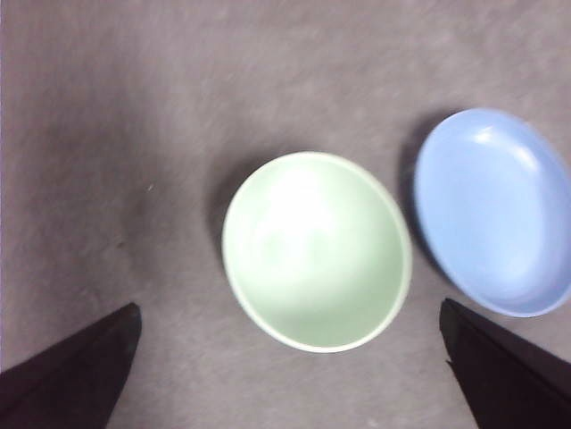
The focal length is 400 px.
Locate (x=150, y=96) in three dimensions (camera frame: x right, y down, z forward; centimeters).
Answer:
(-11.2, -9.4, 32.0)

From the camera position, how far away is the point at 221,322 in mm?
296

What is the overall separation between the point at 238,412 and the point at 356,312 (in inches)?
4.25

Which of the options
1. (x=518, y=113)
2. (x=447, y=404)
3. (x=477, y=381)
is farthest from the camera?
(x=518, y=113)

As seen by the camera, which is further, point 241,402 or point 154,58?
point 154,58

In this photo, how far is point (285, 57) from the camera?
1.221 ft

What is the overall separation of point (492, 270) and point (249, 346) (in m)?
0.23

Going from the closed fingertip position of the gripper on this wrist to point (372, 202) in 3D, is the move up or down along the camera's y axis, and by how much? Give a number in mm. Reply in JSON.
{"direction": "up", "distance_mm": 39}

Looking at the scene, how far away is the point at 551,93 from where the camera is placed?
19.19 inches

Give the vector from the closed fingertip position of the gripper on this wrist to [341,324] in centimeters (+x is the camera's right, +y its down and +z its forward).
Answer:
(3.4, 4.8, 16.3)

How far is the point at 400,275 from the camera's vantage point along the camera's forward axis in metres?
0.30

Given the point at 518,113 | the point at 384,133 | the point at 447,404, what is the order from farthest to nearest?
the point at 518,113
the point at 384,133
the point at 447,404

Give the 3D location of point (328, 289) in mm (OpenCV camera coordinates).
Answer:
(29, 58, 316)

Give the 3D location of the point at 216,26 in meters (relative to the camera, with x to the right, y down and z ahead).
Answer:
(-0.066, -0.165, 0.357)

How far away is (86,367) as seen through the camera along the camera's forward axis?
0.10 m

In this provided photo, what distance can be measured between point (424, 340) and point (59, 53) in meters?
0.37

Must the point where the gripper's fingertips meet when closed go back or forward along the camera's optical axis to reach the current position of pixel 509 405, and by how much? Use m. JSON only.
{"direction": "back", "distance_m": 0.034}

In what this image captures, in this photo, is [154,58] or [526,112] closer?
[154,58]

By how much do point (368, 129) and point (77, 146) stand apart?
0.24 metres

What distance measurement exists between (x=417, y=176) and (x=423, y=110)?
91mm

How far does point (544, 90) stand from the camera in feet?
1.59

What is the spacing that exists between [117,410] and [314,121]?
26.8 centimetres

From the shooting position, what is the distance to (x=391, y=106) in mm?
397

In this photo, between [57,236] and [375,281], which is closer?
[57,236]

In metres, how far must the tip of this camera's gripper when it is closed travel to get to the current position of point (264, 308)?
0.16

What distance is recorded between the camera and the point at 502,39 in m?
0.48

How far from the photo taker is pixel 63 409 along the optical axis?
8.8cm
